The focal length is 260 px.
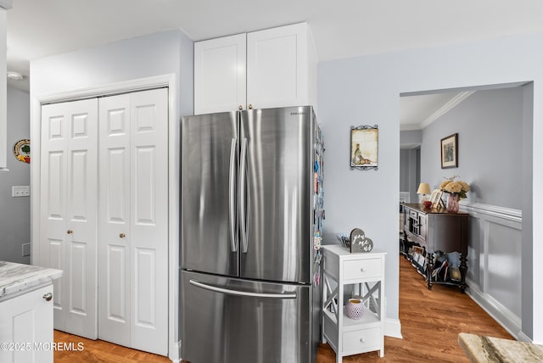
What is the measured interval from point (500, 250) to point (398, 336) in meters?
1.37

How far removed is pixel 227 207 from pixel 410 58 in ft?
6.62

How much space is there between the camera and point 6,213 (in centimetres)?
299

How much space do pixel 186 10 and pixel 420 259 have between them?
164 inches

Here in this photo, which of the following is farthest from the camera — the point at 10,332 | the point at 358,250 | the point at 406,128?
the point at 406,128

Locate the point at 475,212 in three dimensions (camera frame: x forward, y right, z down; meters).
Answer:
(3.07, 2.37, 0.36)

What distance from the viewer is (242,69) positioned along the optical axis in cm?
199

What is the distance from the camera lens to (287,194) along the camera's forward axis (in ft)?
5.51

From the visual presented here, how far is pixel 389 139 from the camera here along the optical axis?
92.1 inches

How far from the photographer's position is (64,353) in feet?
6.81

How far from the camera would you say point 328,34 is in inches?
80.4

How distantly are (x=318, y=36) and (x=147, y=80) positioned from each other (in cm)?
137

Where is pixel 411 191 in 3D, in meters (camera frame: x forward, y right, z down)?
(6.22, 3.28, 0.23)

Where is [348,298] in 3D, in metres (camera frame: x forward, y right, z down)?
(2.40, 0.70, 1.06)

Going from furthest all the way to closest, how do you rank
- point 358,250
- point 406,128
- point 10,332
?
point 406,128 > point 358,250 > point 10,332

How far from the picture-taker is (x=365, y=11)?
70.3 inches

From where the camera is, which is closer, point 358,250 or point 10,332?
point 10,332

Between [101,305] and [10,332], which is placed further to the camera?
[101,305]

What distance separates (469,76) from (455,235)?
190cm

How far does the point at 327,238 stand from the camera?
8.07 ft

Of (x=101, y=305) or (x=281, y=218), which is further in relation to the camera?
(x=101, y=305)

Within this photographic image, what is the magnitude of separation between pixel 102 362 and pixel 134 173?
56.0 inches

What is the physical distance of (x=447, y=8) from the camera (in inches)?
68.7
